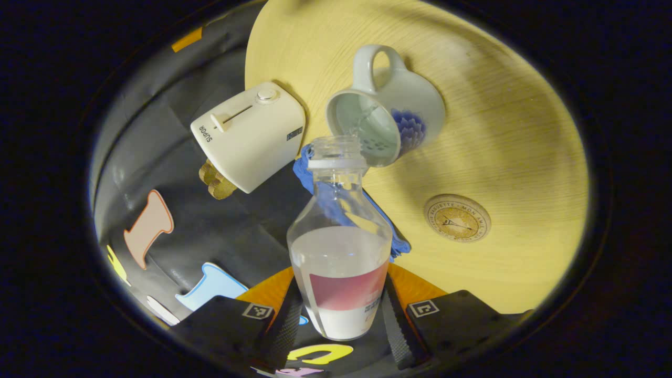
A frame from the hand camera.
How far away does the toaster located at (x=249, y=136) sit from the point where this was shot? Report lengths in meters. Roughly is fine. 0.21 m.
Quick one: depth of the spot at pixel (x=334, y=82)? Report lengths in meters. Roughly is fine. 0.18 m.
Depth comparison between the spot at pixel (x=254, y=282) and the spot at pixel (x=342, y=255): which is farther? The spot at pixel (x=254, y=282).
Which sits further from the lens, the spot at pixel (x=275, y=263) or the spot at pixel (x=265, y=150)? The spot at pixel (x=275, y=263).
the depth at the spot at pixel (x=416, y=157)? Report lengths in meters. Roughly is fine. 0.19 m.
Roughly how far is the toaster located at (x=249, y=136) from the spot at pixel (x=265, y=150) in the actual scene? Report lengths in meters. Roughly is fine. 0.04 m.
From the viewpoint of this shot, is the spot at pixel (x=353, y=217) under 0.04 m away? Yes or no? No.
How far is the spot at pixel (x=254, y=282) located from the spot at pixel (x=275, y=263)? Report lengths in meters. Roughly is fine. 0.10 m.
